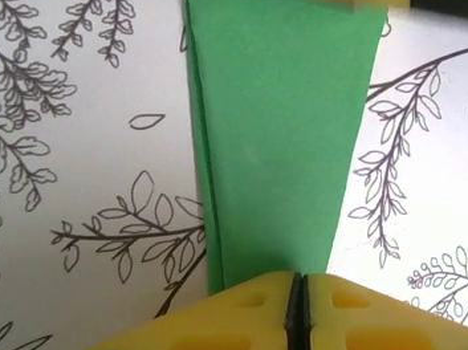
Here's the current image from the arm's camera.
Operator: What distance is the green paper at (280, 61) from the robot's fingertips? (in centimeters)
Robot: 4.3 cm
